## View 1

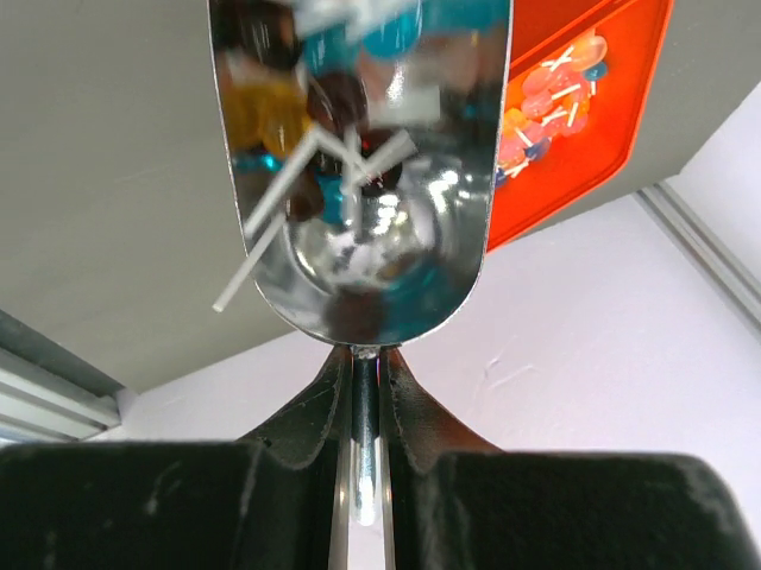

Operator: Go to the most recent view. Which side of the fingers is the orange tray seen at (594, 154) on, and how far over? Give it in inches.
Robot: Right 7.1 inches.
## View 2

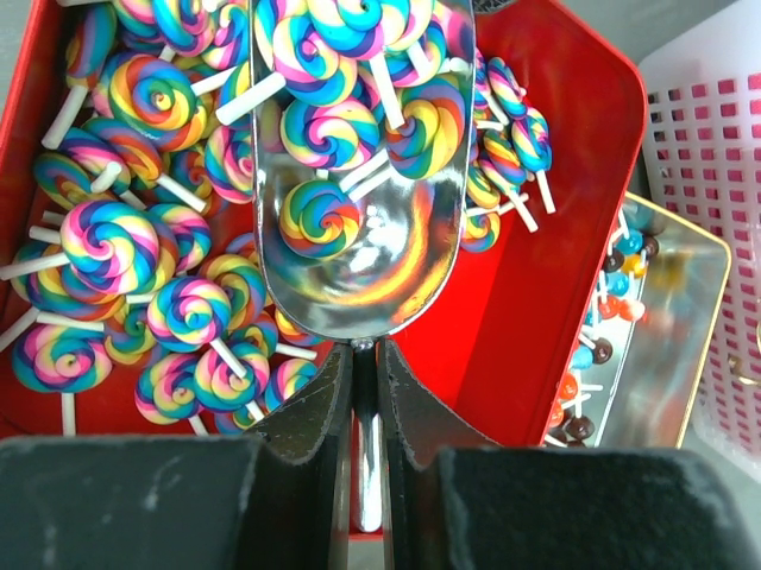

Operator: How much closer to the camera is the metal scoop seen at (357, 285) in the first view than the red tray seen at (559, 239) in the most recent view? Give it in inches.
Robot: 3.1 inches.
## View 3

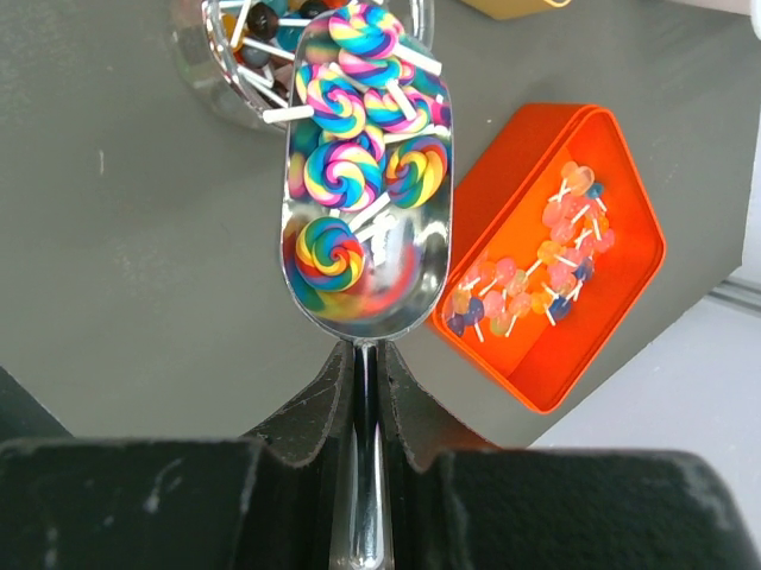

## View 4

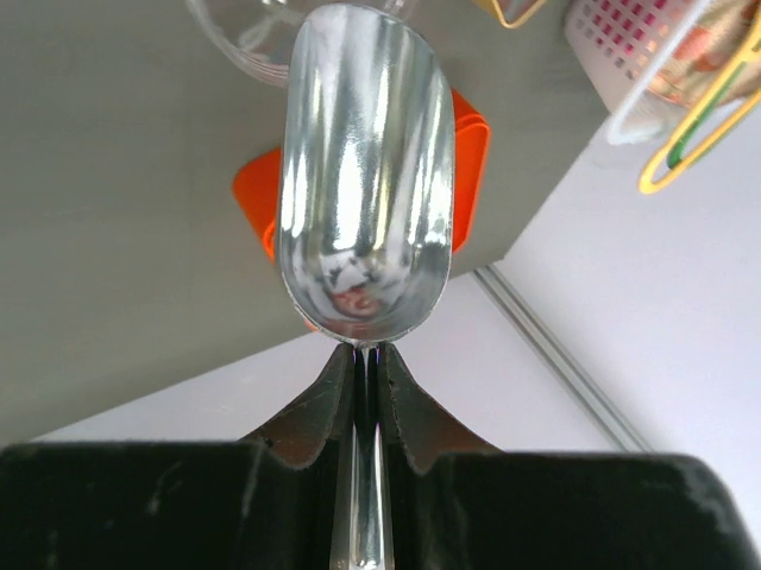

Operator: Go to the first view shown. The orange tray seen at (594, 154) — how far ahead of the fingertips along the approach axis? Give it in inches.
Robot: About 9.7 inches.
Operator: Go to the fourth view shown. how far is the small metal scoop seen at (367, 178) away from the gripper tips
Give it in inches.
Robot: About 2.1 inches.
